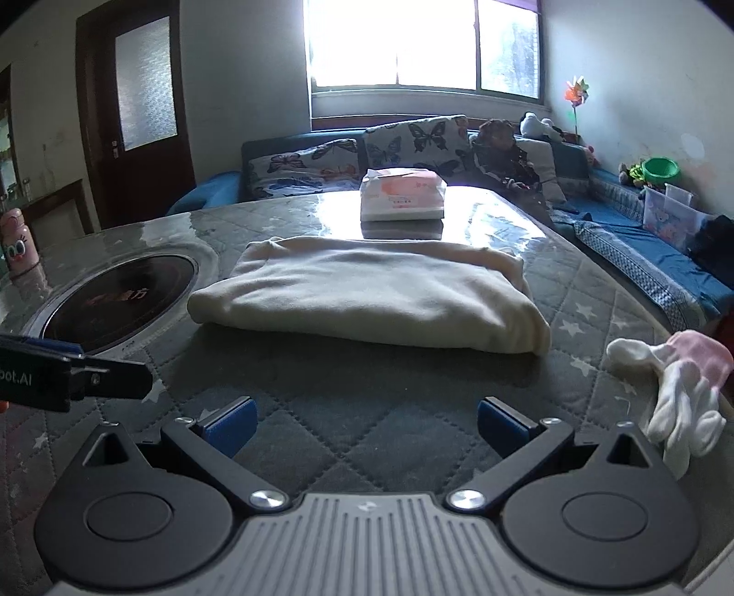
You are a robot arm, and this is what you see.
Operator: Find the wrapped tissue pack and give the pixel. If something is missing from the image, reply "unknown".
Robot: (402, 195)
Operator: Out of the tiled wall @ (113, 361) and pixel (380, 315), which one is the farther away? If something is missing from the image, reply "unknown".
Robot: unknown
